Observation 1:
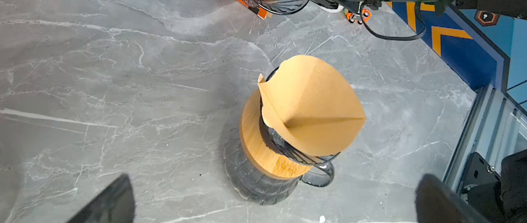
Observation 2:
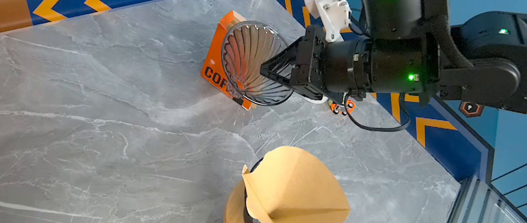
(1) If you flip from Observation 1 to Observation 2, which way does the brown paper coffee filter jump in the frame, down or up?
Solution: down
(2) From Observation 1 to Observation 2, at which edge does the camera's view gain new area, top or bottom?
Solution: top
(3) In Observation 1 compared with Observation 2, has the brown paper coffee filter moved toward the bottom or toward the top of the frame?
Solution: toward the top
